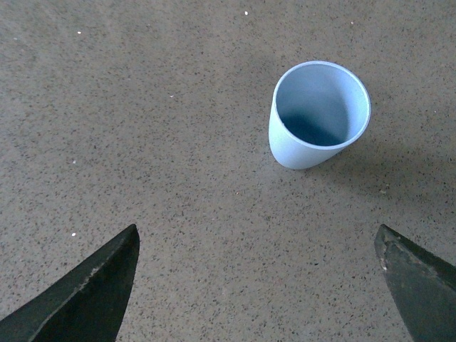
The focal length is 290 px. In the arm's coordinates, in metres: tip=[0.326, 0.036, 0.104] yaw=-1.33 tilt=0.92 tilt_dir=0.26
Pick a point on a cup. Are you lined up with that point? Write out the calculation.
Cup: at (320, 110)
Going straight down, the gripper lands at: (235, 273)
Gap right in the picture ≈ 0.084 m
Gap up in the picture ≈ 0.154 m
Picture right, in the arm's axes = (cos(yaw), sin(yaw)) = (cos(-1.33), sin(-1.33)) = (0.238, -0.971)
Picture up, in the arm's axes = (-sin(yaw), cos(yaw)) = (0.971, 0.238)
Move = gap right × picture right + gap up × picture up = 0.084 × (0.238, -0.971) + 0.154 × (0.971, 0.238) = (0.170, -0.045) m
Target = tip + move = (0.326, 0.036) + (0.170, -0.045) = (0.496, -0.009) m
Distance to move = √(0.170² + (-0.045)²) = 0.176 m
Lined up (within 0.02 m)? 0.176 ≥ 0.02, so no
